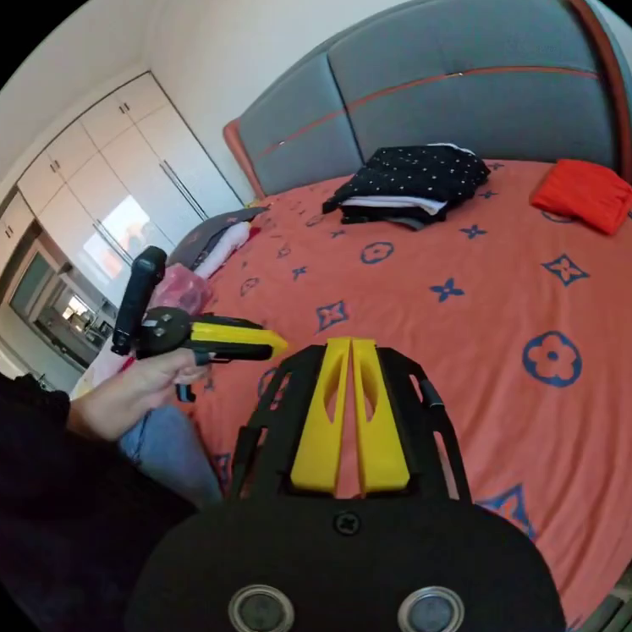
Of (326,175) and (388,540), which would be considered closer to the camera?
(388,540)

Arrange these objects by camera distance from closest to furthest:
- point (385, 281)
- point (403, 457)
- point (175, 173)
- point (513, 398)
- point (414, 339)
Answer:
1. point (403, 457)
2. point (513, 398)
3. point (414, 339)
4. point (385, 281)
5. point (175, 173)

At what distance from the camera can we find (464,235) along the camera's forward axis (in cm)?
37.9

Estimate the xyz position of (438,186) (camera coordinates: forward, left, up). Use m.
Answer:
(0.400, -0.237, 0.266)

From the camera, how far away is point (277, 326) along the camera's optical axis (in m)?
0.476

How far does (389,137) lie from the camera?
0.739 m

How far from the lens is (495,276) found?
0.943ft

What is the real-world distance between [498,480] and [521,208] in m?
0.497

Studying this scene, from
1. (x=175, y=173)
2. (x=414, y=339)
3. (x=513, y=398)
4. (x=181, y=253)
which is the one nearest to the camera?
(x=513, y=398)

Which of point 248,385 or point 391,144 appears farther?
point 391,144

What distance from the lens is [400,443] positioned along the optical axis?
2.48 inches

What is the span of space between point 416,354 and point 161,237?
8.656ft

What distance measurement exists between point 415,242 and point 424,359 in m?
0.272

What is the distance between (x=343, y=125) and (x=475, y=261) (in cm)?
89.4

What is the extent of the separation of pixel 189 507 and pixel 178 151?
278.2 cm

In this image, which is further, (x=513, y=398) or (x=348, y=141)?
(x=348, y=141)

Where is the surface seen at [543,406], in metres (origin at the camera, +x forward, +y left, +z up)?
(0.152, -0.222, -0.084)

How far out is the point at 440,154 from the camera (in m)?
0.451

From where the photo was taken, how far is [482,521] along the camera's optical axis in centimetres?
3.3

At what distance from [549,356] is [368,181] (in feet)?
1.734

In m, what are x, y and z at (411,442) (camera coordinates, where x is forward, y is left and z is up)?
(0.062, -0.029, -0.039)

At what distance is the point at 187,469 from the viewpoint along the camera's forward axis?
10.92 inches

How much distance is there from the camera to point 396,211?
495mm
